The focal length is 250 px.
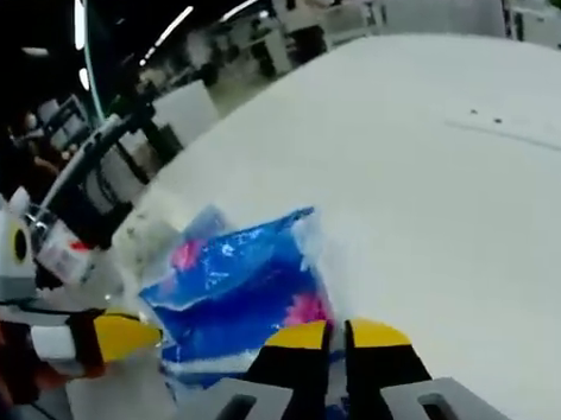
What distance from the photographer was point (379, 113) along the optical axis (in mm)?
279

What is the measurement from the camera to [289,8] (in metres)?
2.379

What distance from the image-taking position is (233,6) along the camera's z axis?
11.102 ft

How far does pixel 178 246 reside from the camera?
0.680 ft

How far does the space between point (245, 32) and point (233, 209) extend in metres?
4.672

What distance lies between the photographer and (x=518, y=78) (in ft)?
0.720

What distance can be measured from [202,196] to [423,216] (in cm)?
25.5

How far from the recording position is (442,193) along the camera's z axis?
0.162 m

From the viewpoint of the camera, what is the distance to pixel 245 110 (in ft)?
1.654

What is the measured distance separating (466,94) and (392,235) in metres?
0.251

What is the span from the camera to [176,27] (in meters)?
3.483

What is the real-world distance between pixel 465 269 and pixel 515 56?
552 mm

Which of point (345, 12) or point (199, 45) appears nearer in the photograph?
point (345, 12)

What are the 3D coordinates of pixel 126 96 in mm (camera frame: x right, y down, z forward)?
(-343, -233, 426)

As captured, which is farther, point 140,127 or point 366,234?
point 140,127

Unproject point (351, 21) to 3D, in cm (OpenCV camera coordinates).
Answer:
(61.4, -193.2, 196.9)

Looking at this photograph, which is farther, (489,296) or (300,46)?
(300,46)
